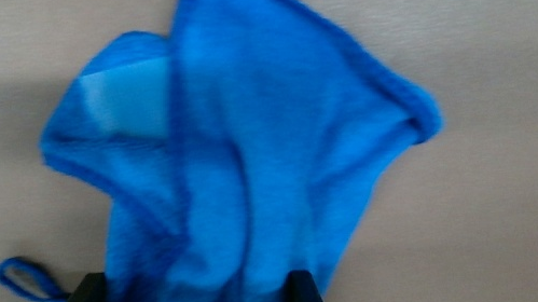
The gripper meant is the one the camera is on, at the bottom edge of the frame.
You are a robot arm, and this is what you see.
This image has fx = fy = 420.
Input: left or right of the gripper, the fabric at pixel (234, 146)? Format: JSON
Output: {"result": "right"}
